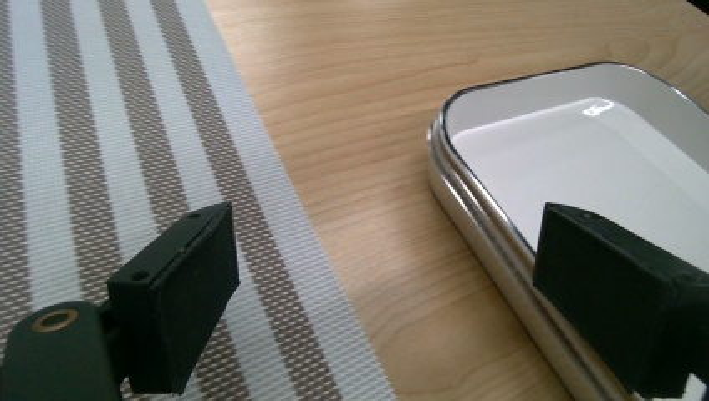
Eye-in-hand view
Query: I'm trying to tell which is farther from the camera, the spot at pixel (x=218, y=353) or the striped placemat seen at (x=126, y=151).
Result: the striped placemat seen at (x=126, y=151)
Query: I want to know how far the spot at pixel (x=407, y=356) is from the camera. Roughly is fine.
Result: 114 mm
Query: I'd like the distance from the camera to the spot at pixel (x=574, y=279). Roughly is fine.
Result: 82 mm
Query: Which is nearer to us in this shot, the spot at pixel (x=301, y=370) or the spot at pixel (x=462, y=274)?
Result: the spot at pixel (x=301, y=370)
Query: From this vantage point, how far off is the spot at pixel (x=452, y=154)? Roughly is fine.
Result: 131 mm
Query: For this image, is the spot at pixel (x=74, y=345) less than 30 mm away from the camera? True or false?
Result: false
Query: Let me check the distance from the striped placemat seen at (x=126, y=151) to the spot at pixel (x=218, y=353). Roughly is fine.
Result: 82 mm
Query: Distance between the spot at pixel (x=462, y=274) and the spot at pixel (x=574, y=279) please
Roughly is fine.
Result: 54 mm
